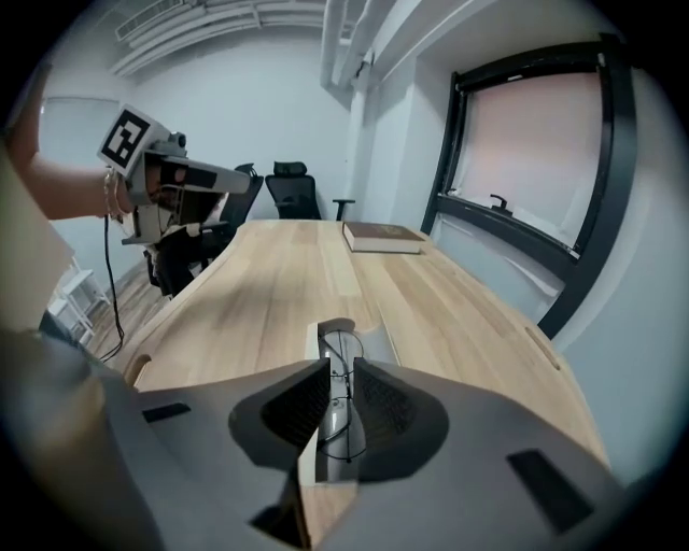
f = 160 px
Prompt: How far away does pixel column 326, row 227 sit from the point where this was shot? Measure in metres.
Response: Around 0.582 metres.

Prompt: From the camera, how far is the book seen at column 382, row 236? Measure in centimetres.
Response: Around 41.6 centimetres.

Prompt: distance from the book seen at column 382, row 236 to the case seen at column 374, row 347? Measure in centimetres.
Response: Around 30.9 centimetres, point to point.

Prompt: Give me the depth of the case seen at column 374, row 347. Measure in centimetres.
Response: Somewhere near 18.8 centimetres.

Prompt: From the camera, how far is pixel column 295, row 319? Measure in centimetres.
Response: It's 21.7 centimetres away.

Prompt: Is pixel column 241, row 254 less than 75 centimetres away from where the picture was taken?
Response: Yes.

